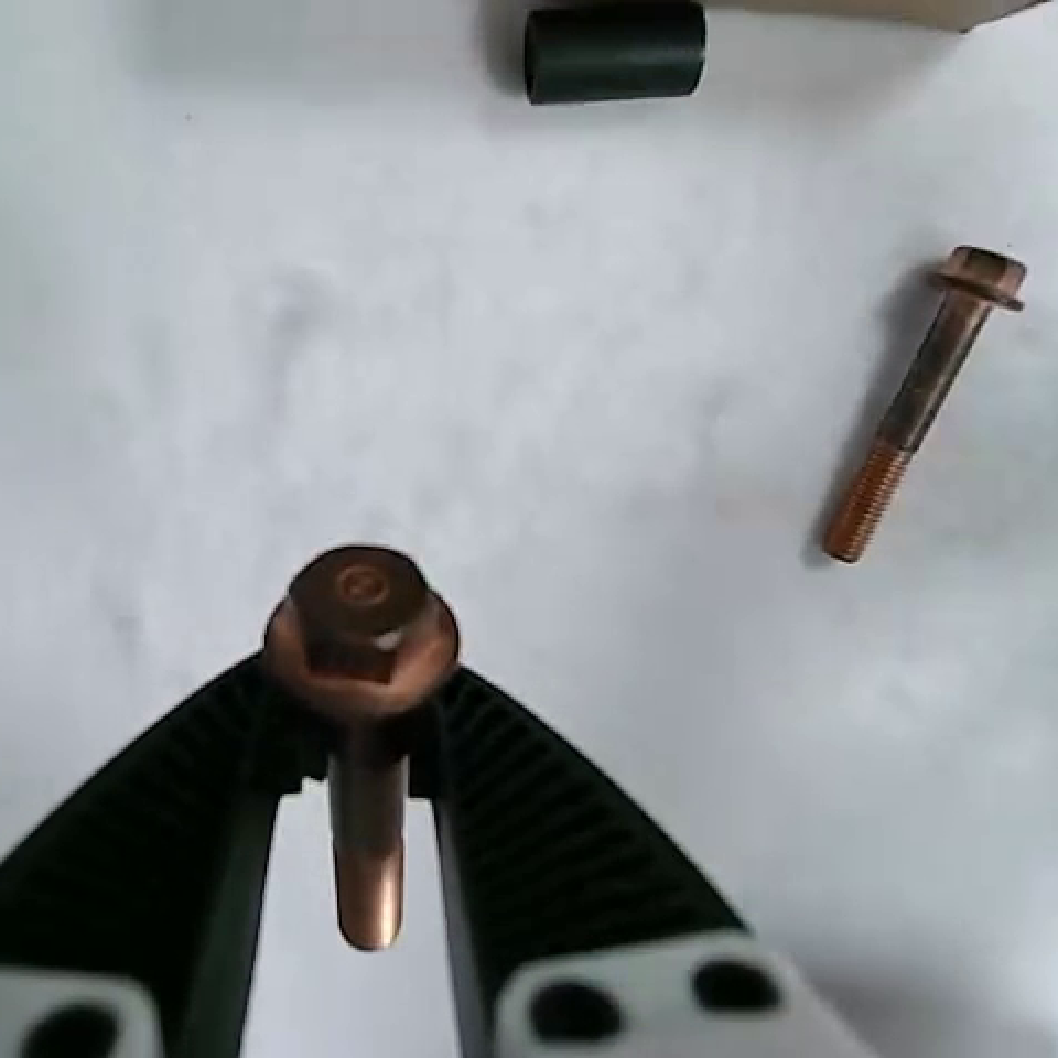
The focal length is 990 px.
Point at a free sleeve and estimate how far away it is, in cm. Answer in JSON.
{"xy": [618, 49], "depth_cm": 21.1}
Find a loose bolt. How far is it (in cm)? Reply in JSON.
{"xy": [920, 402], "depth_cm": 23.5}
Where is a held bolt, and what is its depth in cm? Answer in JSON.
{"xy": [360, 664], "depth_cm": 11.2}
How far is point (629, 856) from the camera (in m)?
0.094
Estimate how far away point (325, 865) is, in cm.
26.6
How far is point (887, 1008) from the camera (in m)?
0.278
